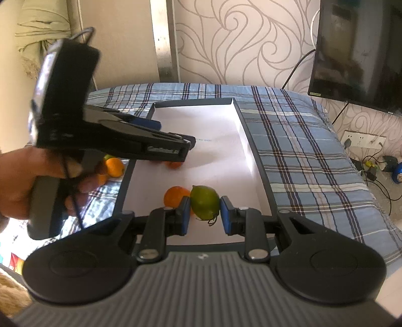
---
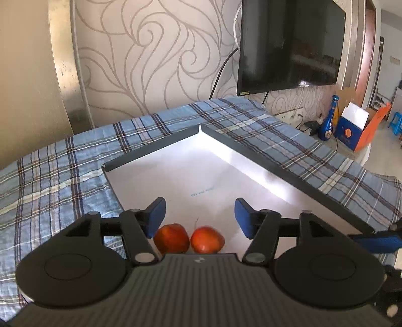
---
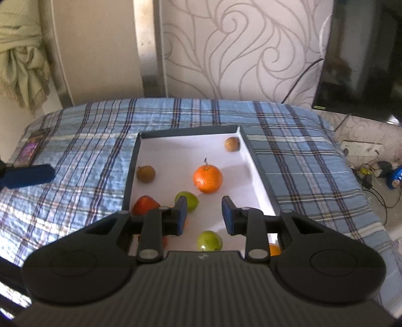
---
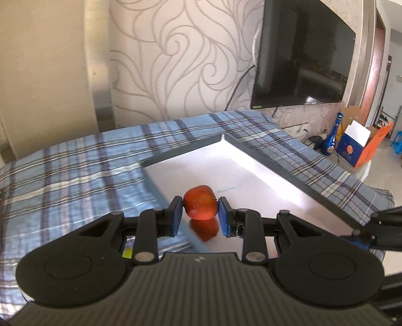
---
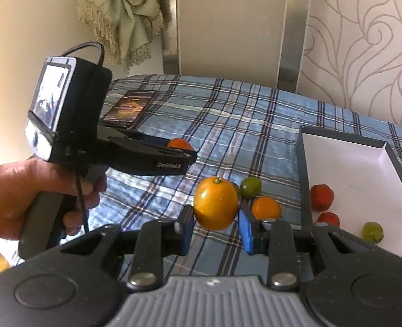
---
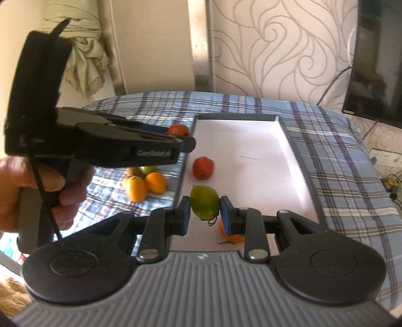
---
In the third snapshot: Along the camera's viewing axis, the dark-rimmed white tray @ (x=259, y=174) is 9 inches out.
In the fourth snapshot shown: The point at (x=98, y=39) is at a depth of 12 inches.
